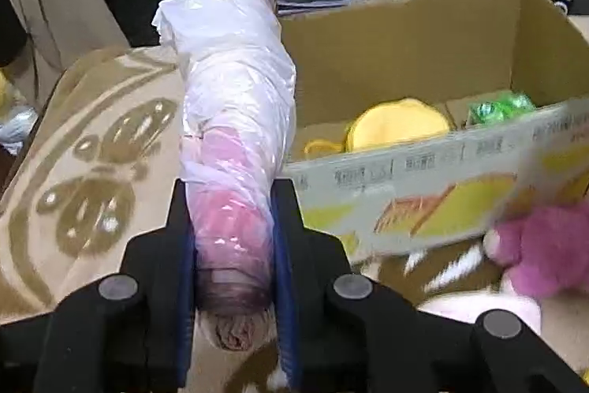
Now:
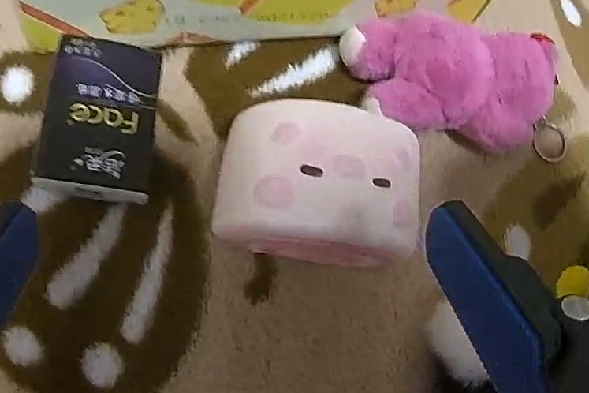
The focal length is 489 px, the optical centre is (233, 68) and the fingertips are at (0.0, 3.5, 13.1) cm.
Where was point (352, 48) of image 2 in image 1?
[492, 244]
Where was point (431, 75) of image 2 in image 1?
[546, 257]
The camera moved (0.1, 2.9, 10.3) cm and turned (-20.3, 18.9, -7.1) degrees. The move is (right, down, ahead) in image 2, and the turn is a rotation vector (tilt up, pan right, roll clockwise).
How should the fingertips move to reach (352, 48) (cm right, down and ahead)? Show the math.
In image 1: (492, 244)
Lens distortion: too large to triangulate
Depth by eye ≈ 22.9 cm
Right of the camera = (x - centre x) · depth / focal length = (352 - 233) · 22.9 / 489 = 5.6 cm
Down from the camera = (y - centre y) · depth / focal length = (48 - 68) · 22.9 / 489 = -0.9 cm
From the fingertips = (right, down, depth) - fingertips = (5.6, -0.9, 22.9) - (0.0, 3.5, 13.1) = (5.6, -4.4, 9.8) cm
Is that point where the fingertips would close? no
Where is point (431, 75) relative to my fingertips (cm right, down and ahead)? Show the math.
In image 1: (546, 257)
Lens distortion: too large to triangulate
Depth by eye ≈ 20.7 cm
Right of the camera ≈ 8.9 cm
Down from the camera ≈ 0.3 cm
From the fingertips = (right, down, depth) - fingertips = (8.9, 0.3, 20.7) - (0.0, 3.5, 13.1) = (8.9, -3.2, 7.6) cm
Is that point where the fingertips would close? no
